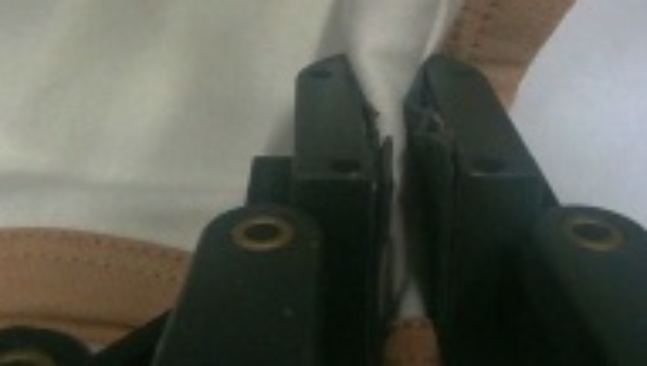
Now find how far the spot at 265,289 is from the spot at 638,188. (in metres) 0.064 m
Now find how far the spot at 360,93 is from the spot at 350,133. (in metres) 0.012 m
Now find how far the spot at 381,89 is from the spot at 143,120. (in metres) 0.033 m
